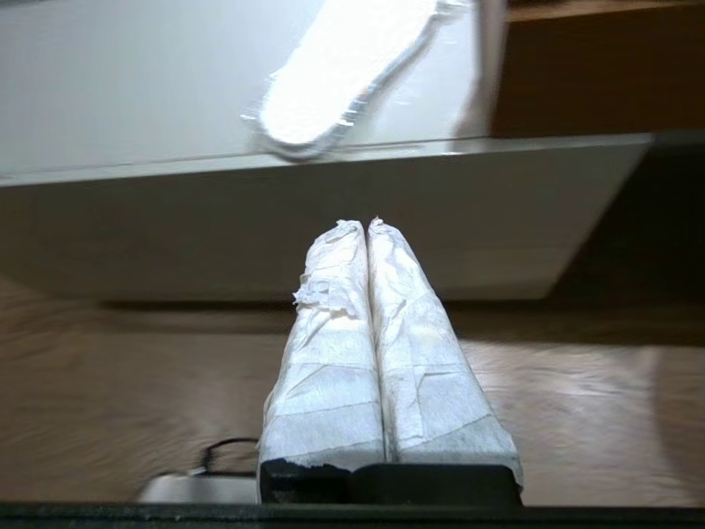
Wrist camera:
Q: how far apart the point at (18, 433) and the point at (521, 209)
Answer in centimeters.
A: 121.7 cm
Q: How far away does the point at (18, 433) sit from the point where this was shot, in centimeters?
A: The point at (18, 433) sits about 107.7 cm away.
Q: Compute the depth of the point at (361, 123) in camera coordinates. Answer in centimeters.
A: 52.7 cm, roughly.
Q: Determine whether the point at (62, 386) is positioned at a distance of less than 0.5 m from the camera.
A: no
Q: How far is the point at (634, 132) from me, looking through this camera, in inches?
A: 19.0 in, roughly.
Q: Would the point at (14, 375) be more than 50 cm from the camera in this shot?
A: yes
